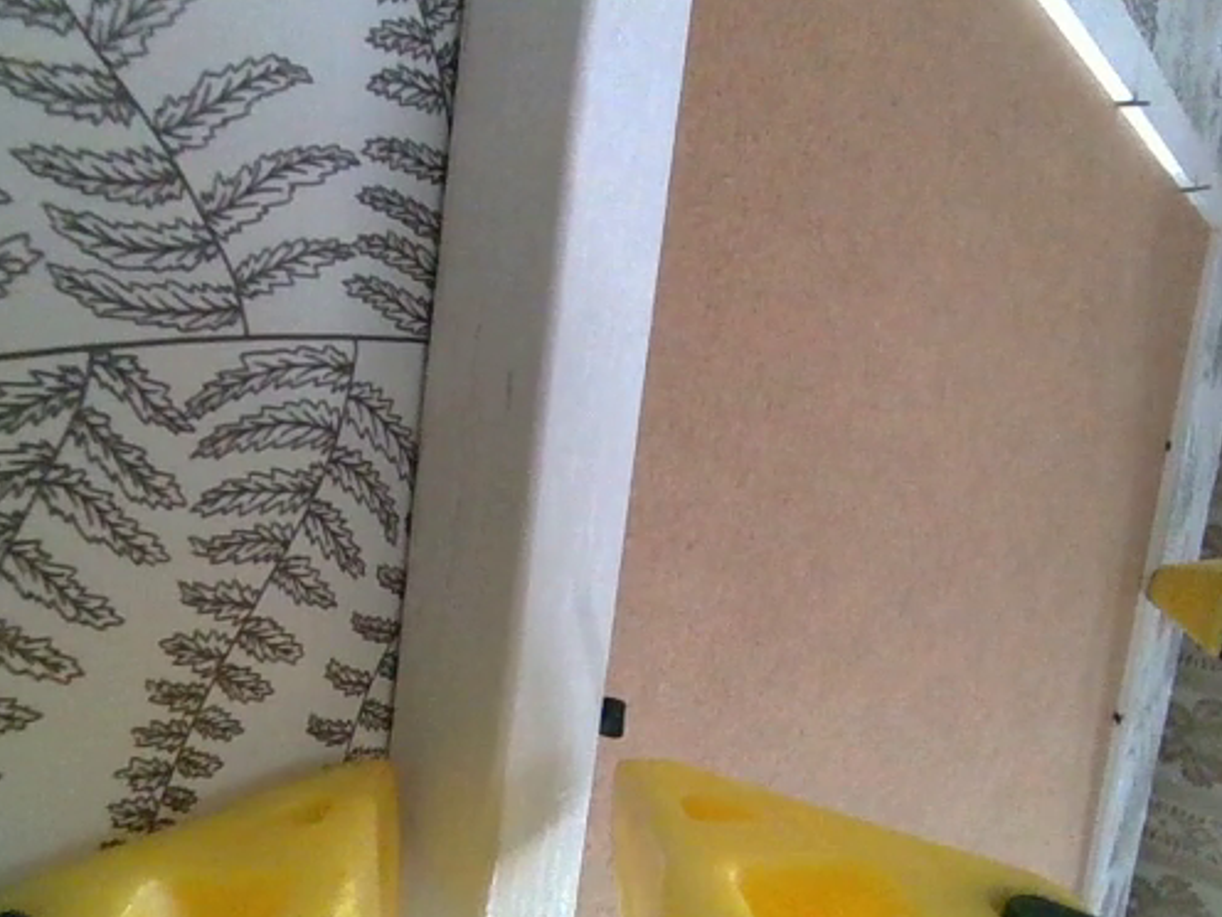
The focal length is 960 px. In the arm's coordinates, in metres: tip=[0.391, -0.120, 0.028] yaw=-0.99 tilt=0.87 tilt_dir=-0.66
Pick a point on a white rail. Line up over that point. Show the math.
White rail: at (538, 353)
Where the gripper would land: (514, 804)
Gap right in the picture: about 0.002 m
Gap up in the picture: about 0.044 m
Picture right, in the arm's axes = (cos(yaw), sin(yaw)) = (cos(-0.99), sin(-0.99)) = (0.549, -0.836)
Picture up, in the arm's axes = (-sin(yaw), cos(yaw)) = (0.836, 0.549)
Move = gap right * picture right + gap up * picture up = 0.002 * (0.549, -0.836) + 0.044 * (0.836, 0.549) = (0.038, 0.022) m
Target = tip + move = (0.391, -0.120) + (0.038, 0.022) = (0.429, -0.098) m
Distance to move = sqrt(0.038^2 + 0.022^2) = 0.044 m
Already lined up (within 0.02 m)? 0.044 >= 0.02, so no
